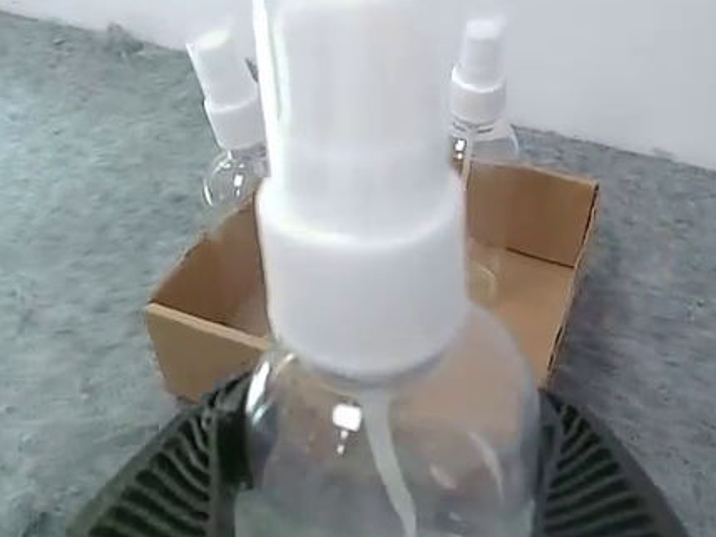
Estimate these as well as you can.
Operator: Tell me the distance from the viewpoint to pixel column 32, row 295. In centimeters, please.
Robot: 36.9 cm
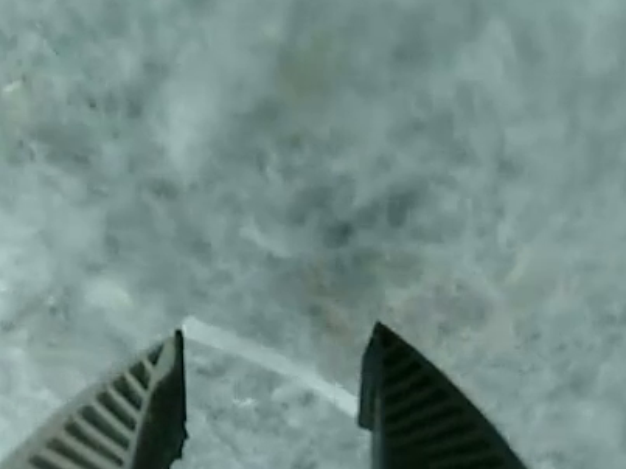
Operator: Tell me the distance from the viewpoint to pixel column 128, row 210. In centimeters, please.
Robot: 12.1 cm
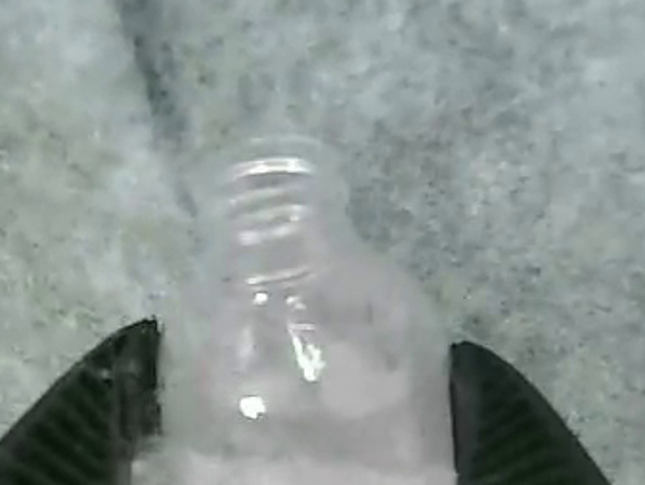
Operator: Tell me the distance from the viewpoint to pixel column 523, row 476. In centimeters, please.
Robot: 10.3 cm
